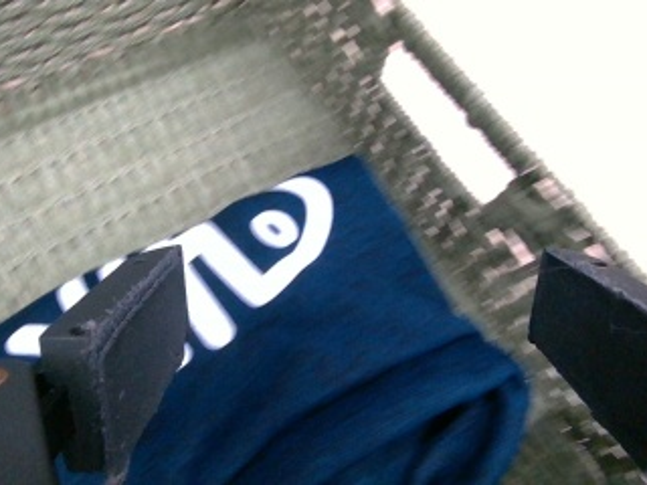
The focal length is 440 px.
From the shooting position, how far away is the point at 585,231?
151 mm

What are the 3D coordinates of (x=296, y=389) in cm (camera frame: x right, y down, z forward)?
(-1.1, 5.7, 16.9)

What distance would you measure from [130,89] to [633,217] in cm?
33.8

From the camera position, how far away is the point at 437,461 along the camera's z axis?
16.8cm

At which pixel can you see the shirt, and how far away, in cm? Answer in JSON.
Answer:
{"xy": [318, 364], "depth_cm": 17.3}

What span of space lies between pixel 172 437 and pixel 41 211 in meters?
0.162

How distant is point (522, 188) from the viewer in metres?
0.166

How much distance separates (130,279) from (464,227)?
0.549 feet

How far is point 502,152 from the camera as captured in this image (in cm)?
16.5

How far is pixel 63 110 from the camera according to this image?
272 mm

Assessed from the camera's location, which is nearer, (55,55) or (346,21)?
(346,21)

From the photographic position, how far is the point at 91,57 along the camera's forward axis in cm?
28.3

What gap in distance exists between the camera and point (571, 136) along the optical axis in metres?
0.305

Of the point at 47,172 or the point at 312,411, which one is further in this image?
the point at 47,172

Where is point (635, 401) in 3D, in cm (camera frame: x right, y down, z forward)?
(5.0, 2.6, 7.1)

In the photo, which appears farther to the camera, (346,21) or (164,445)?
(346,21)

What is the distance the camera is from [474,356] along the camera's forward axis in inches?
7.00

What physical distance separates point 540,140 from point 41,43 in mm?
326
